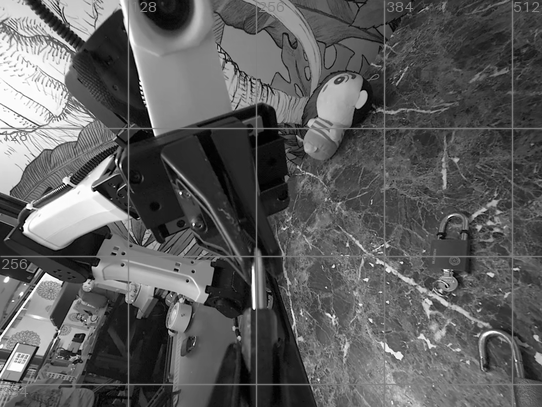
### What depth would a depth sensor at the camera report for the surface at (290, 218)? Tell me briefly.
Estimated at 61.6 centimetres.

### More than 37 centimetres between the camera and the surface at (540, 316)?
no

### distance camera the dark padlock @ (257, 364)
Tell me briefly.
About 7.4 centimetres from the camera.

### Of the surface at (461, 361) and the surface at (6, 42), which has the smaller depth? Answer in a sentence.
It looks like the surface at (461, 361) is nearer.

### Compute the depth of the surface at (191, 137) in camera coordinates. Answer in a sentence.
It's 13.3 centimetres away.

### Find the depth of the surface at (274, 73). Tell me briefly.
Close to 63.1 centimetres.

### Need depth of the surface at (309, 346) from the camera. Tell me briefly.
Estimated at 41.2 centimetres.

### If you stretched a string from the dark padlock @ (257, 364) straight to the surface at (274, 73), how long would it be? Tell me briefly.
Around 65.5 centimetres, point to point.

